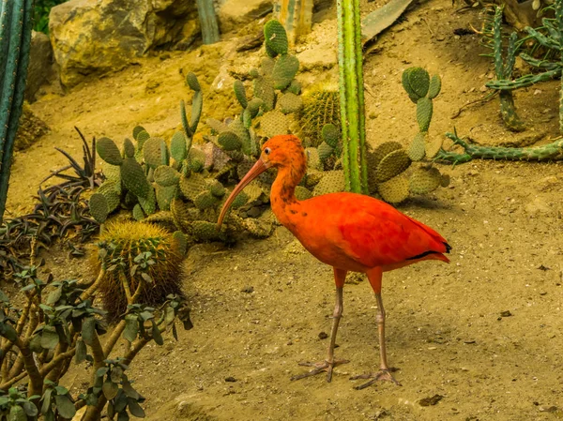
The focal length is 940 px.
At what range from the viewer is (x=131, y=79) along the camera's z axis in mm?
9930

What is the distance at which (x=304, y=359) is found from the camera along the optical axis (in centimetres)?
513

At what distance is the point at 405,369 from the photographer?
470 centimetres

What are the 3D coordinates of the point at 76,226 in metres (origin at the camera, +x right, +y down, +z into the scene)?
(-1.55, 0.12, 7.14)

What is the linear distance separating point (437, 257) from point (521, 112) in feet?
9.95

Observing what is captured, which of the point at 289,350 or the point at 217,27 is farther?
the point at 217,27

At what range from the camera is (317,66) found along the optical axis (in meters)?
8.35

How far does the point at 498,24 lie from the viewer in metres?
7.02

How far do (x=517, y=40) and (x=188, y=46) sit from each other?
391 centimetres

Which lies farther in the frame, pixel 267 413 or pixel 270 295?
pixel 270 295

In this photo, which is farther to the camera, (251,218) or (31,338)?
(251,218)

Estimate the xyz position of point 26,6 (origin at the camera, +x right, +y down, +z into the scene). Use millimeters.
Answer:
(-1315, -1056, 4871)

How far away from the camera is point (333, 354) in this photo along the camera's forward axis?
4.88m

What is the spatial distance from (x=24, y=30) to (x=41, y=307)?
83.2 inches

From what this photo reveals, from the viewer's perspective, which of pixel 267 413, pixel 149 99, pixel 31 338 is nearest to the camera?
pixel 31 338

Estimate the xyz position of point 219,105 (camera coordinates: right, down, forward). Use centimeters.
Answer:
(-56, -94, 847)

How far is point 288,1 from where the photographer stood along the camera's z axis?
8758mm

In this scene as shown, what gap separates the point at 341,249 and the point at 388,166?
2003 millimetres

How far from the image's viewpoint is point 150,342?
582 cm

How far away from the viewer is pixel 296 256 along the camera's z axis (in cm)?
649

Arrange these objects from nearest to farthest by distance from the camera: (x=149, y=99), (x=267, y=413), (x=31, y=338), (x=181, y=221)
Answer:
1. (x=31, y=338)
2. (x=267, y=413)
3. (x=181, y=221)
4. (x=149, y=99)

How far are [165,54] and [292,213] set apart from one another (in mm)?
5803

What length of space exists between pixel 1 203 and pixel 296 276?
85.4 inches
